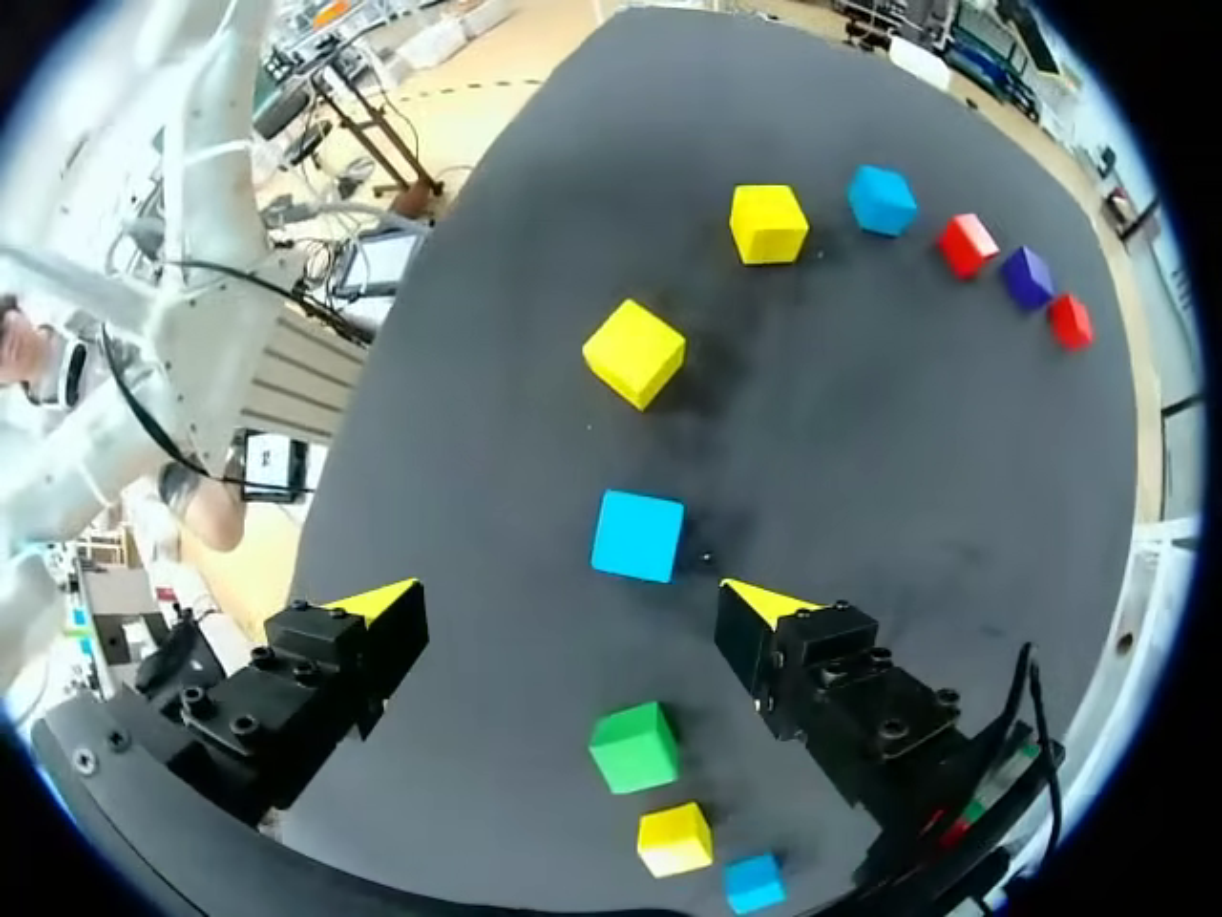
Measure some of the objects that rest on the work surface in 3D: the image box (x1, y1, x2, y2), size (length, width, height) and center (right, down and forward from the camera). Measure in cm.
green cube: [590, 703, 678, 795]; [3.4, 3.2, 3.0]; [1.5, 12.8, 14.6] cm
yellow cube: [729, 185, 810, 266]; [3.5, 3.1, 3.0]; [8.0, -11.4, 16.9] cm

